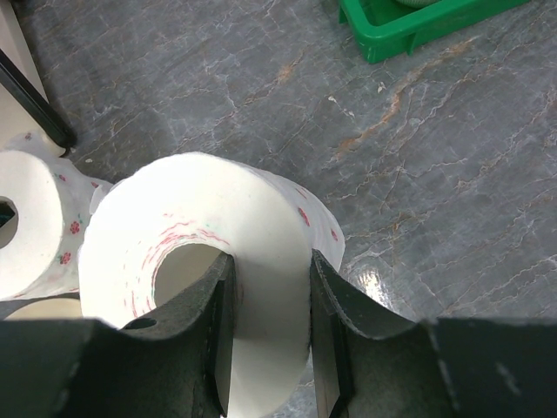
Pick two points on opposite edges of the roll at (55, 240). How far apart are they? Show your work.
Real span: about 10.6 cm
Endpoints: (55, 157), (55, 294)
Apparent span = 294 - 157 = 137 px
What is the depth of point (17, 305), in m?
0.35
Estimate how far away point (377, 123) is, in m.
0.32
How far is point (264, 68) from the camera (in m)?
0.35
